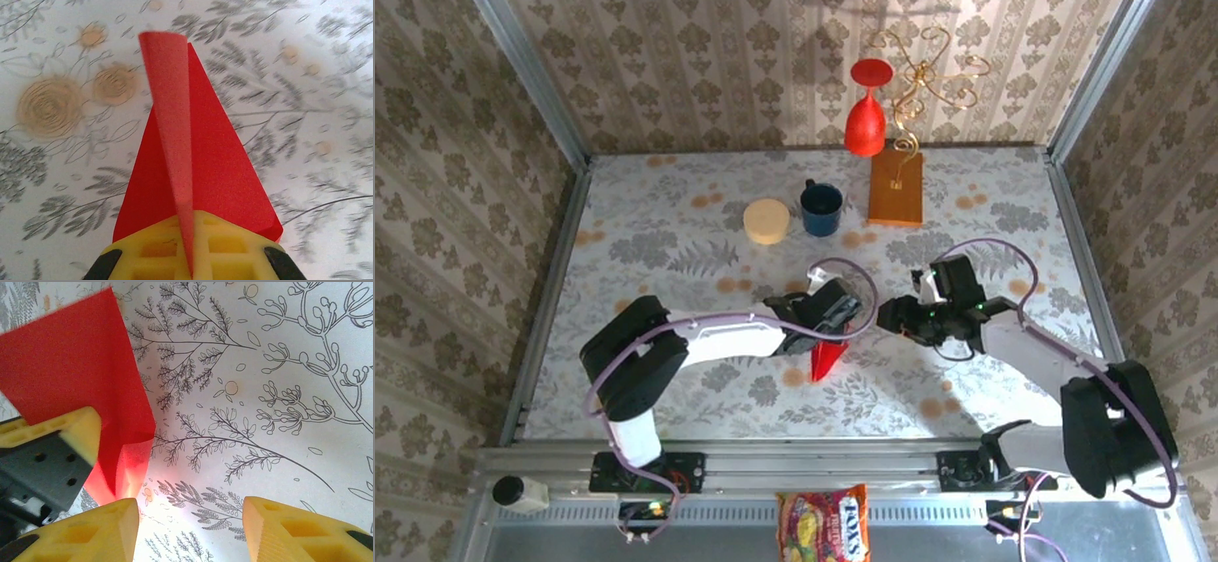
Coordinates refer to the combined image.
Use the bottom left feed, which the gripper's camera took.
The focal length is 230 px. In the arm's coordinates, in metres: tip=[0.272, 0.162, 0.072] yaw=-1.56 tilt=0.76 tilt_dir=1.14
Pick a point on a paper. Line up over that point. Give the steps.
Paper: at (76, 369)
Going straight down, the gripper lands at: (255, 467)
Gap right in the image: about -0.102 m
Gap up in the image: about 0.062 m
Image right, in the arm's axes = (cos(yaw), sin(yaw)) = (cos(-1.56), sin(-1.56)) = (0.011, -1.000)
Image up, in the arm's axes = (-sin(yaw), cos(yaw)) = (1.000, 0.011)
Move = gap right * image right + gap up * image up = -0.102 * (0.011, -1.000) + 0.062 * (1.000, 0.011) = (0.061, 0.103) m
Target = tip + move = (0.272, 0.162) + (0.061, 0.103) = (0.333, 0.265) m
Distance to move = sqrt(0.061^2 + 0.103^2) = 0.120 m
Already lined up (within 0.02 m)? 0.120 >= 0.02, so no
